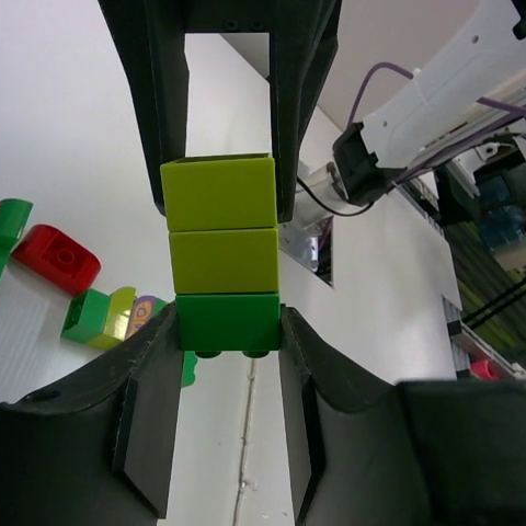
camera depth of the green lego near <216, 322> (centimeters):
13.4
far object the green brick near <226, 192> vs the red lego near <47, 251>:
red lego
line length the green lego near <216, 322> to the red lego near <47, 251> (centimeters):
23.6
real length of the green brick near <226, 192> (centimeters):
3.2
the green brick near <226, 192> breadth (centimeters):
2.0
